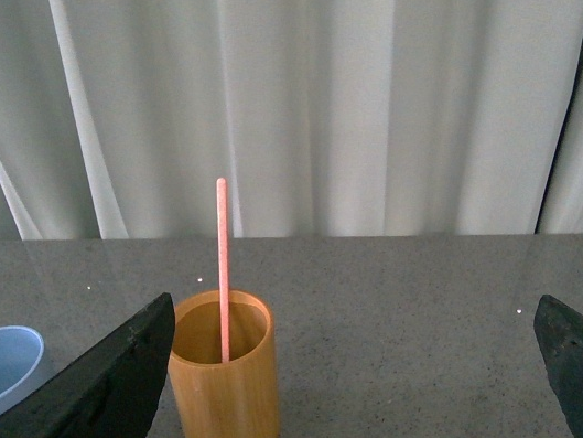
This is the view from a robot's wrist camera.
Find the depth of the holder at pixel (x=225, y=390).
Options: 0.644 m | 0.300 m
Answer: 0.300 m
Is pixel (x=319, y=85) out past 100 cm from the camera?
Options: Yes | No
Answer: No
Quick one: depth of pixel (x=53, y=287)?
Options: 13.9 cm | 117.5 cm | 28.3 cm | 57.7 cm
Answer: 57.7 cm
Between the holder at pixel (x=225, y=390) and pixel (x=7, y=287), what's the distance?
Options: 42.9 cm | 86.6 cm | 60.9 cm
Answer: 42.9 cm
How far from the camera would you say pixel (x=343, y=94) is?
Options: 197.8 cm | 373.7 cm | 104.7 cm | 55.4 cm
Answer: 55.4 cm
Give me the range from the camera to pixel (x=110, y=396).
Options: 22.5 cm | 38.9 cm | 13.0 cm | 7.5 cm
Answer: 7.5 cm
